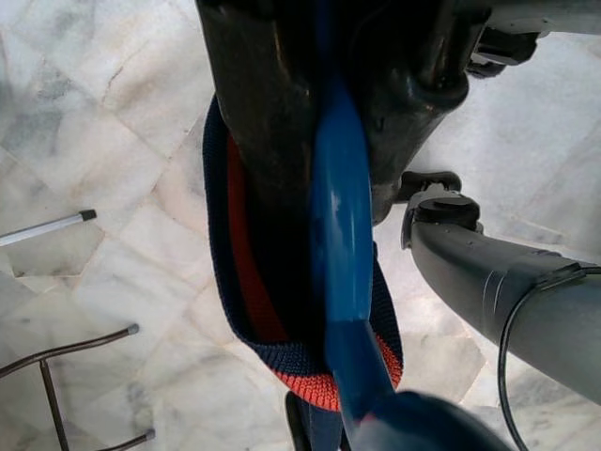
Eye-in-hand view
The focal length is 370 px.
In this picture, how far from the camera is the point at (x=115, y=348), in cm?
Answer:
108.4 cm.
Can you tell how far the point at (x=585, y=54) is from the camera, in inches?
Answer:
27.7 in.
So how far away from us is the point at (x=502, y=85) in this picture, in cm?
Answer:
73.4 cm.
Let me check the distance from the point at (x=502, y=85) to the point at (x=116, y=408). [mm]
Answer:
1368 mm.
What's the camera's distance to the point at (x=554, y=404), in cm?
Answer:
98.1 cm.
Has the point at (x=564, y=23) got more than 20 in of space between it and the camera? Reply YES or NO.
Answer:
NO.
